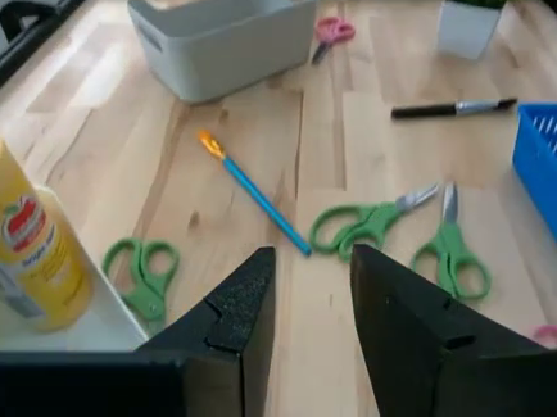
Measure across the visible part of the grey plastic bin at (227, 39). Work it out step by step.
Real size ~ 19.6 cm
Edge pixels: (147, 56), (316, 9)
Size in the image = sqrt((316 - 147)**2 + (56 - 9)**2) = 175 px
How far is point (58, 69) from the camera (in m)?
0.52
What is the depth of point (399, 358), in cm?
7.4
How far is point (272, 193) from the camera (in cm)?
36.6
